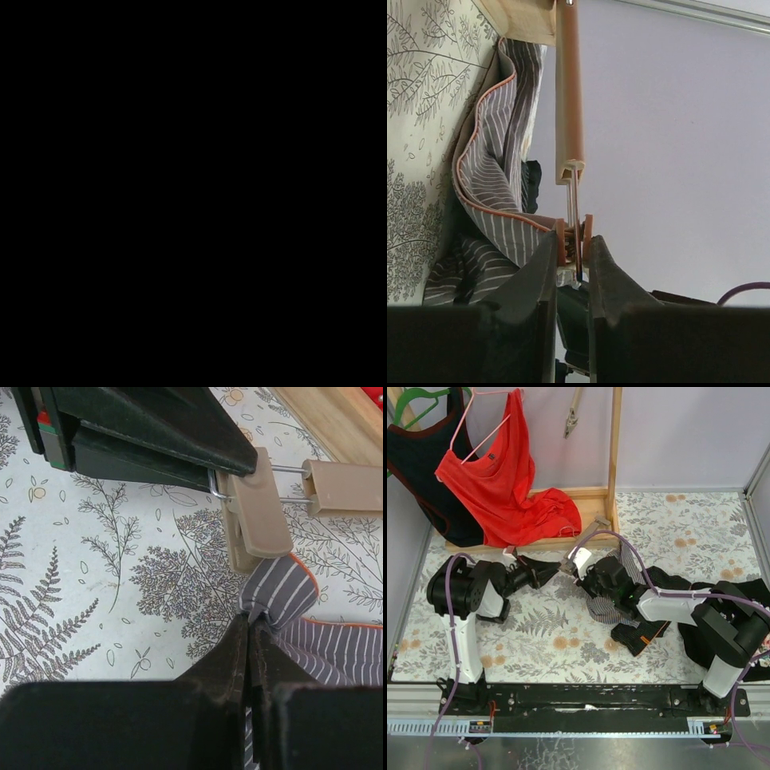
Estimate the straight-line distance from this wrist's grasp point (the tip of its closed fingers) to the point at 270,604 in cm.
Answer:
1.3

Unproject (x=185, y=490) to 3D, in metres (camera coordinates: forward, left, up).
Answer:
(0.253, 0.003, 0.063)

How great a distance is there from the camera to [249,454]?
149mm

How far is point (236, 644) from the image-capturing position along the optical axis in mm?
105

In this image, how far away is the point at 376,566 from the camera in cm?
24.5

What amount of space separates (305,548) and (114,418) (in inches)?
6.27

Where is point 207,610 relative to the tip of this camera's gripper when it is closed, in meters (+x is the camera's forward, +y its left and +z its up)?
(0.084, 0.014, -0.002)

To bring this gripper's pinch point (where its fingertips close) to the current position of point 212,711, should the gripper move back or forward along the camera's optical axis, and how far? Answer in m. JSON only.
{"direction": "back", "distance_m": 0.105}

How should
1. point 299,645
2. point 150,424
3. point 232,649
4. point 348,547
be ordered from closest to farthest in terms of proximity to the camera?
point 232,649
point 150,424
point 299,645
point 348,547

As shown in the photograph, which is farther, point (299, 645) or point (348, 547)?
point (348, 547)

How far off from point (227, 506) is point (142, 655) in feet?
0.377

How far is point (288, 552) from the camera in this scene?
5.41 inches

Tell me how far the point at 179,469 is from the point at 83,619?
4.58 inches

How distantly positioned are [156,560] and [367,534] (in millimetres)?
161

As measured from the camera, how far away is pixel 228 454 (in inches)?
5.71

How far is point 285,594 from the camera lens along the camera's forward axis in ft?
0.497

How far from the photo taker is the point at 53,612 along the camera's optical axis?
8.96 inches

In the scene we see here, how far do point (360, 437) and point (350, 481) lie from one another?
0.087m

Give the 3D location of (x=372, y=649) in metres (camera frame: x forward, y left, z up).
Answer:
(0.223, -0.125, -0.050)

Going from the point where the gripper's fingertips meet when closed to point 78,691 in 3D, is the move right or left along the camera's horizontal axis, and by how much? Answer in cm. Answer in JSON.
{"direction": "left", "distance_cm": 3.6}

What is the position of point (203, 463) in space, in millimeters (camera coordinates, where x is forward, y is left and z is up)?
(148, -6, 49)

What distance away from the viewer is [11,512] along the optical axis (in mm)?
243

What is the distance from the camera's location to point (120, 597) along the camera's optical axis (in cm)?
23.2

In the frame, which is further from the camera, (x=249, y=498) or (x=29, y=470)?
(x=29, y=470)

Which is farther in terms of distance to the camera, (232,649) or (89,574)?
(89,574)

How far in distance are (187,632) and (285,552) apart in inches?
4.29

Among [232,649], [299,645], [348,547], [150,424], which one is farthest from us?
[348,547]
